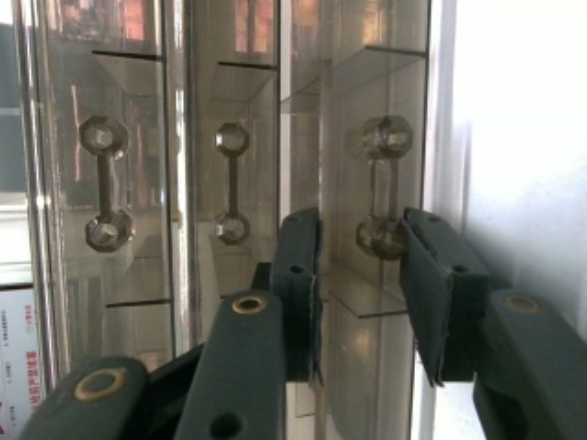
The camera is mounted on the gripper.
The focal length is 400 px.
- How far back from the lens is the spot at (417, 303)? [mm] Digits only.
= 83
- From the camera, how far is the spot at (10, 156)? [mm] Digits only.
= 1511
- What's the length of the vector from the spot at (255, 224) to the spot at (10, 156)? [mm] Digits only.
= 1737
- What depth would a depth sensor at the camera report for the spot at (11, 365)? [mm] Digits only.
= 1245
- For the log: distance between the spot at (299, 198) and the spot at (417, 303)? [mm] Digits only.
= 38
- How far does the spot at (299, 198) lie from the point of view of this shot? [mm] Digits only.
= 101
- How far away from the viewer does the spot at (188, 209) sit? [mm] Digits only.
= 120
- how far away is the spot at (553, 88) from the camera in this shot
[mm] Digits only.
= 73
